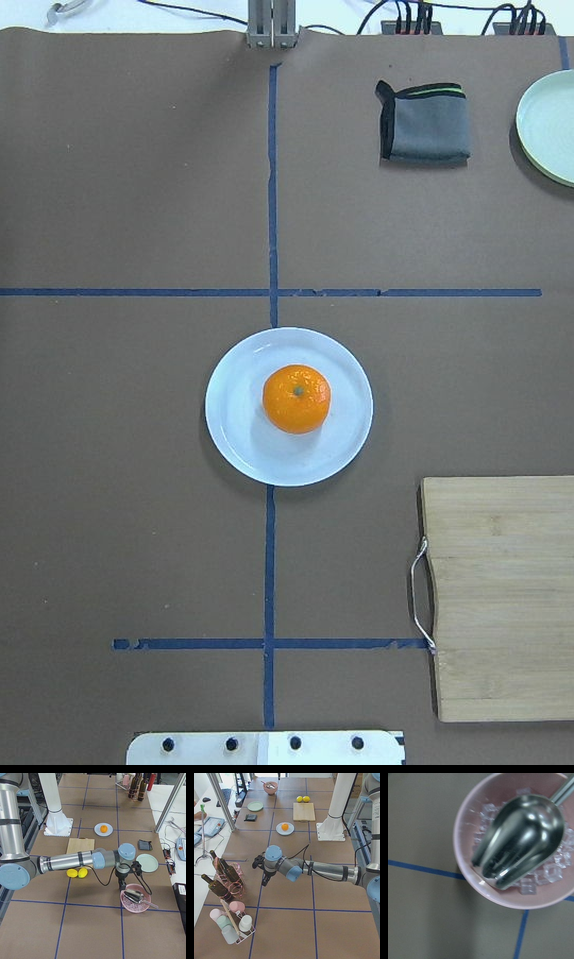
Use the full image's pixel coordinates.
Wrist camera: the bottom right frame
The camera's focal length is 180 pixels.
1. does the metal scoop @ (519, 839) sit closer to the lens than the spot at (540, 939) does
yes
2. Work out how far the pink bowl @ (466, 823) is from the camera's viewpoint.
Depth: 28.0 cm.
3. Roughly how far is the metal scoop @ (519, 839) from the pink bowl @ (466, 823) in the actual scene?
The distance is about 8.5 cm.
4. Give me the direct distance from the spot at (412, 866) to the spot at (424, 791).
Around 14.7 cm.
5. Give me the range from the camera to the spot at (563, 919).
I'd estimate 33.9 cm.
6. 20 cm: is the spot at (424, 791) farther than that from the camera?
yes
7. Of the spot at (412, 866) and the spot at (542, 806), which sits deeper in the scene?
The spot at (412, 866) is farther.
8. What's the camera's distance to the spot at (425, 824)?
Somewhere near 35.2 cm.
